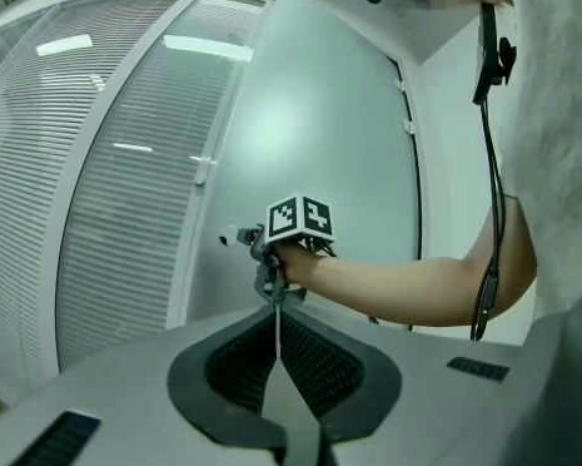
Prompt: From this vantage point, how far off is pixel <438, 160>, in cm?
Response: 82 cm

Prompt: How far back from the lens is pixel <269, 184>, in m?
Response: 0.53 m

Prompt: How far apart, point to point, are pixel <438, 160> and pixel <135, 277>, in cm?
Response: 136 cm

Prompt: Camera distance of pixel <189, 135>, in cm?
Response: 47 cm

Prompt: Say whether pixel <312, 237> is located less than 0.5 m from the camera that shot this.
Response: yes

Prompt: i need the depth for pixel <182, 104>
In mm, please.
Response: 466 mm

